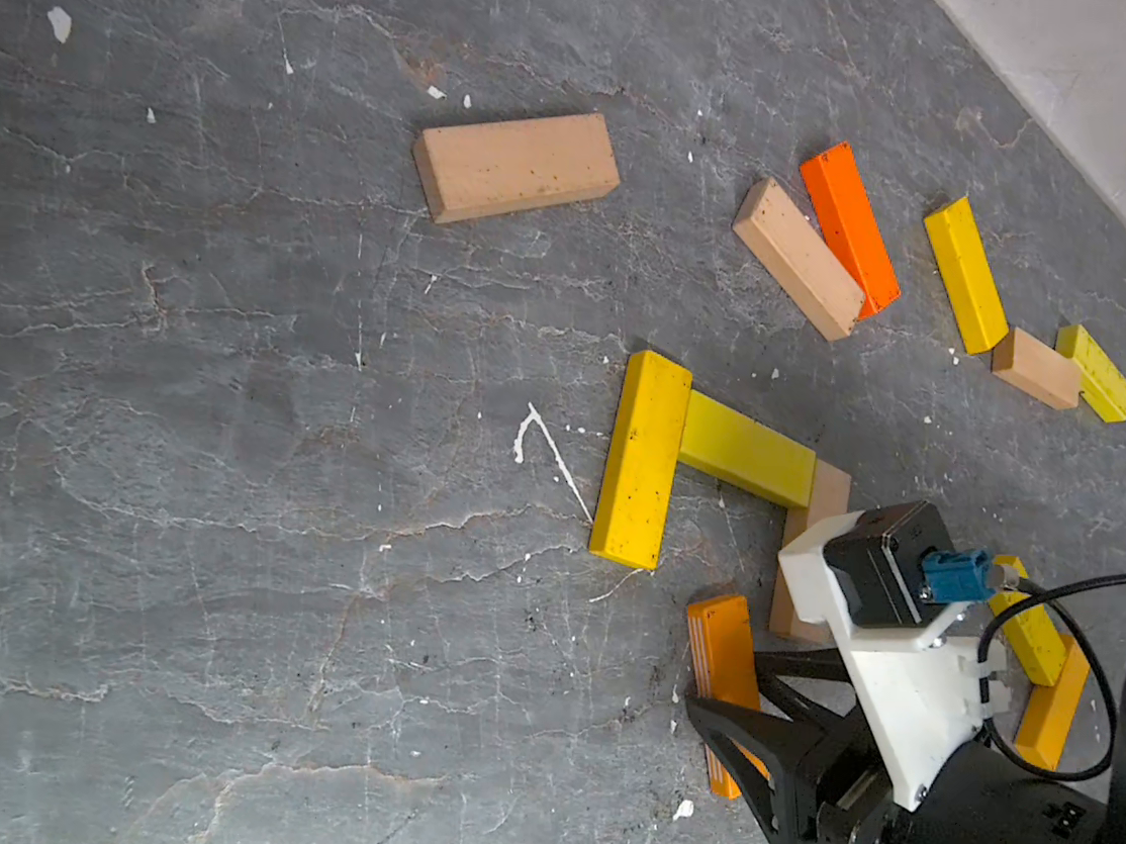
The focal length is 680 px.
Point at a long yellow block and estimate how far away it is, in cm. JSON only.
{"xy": [638, 484], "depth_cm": 30.1}
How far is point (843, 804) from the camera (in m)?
0.242
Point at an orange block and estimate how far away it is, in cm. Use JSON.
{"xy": [833, 181], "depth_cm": 37.3}
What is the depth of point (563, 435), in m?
0.300
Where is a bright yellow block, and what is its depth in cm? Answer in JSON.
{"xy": [954, 227], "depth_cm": 42.6}
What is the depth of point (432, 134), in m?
0.262
